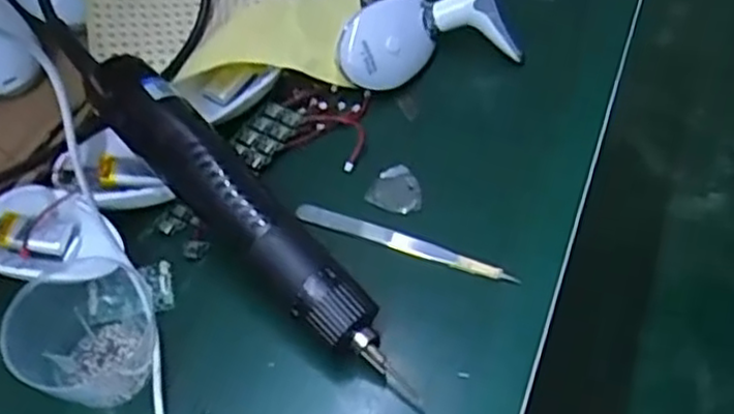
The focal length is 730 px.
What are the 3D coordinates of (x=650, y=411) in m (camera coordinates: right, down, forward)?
(0.420, 0.302, 1.076)

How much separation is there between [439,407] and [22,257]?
0.741ft

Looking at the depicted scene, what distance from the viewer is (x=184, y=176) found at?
0.368 m

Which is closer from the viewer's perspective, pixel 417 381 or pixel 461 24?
pixel 417 381

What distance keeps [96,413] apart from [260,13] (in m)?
0.248

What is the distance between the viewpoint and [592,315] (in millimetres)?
1106

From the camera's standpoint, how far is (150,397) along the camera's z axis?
345 millimetres

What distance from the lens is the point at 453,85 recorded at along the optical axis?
0.475 meters

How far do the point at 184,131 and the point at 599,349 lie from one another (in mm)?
884

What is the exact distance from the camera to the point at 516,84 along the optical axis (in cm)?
47.5

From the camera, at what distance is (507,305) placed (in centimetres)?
37.4

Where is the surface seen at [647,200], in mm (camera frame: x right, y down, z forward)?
(511, -12, 1325)

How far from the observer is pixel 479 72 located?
1.568 ft

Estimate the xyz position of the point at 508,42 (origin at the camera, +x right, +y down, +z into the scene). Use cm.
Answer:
(9.1, -10.6, 47.0)

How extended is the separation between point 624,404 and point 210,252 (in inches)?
34.63

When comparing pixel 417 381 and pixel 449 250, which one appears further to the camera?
pixel 449 250

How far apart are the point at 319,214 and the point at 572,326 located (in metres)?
0.798

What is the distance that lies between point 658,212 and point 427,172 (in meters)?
1.027

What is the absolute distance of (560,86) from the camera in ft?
1.531

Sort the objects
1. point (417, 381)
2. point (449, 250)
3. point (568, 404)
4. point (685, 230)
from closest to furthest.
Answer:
point (417, 381) → point (449, 250) → point (568, 404) → point (685, 230)

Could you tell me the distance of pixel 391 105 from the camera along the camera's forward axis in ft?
1.499

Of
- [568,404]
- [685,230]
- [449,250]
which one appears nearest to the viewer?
[449,250]
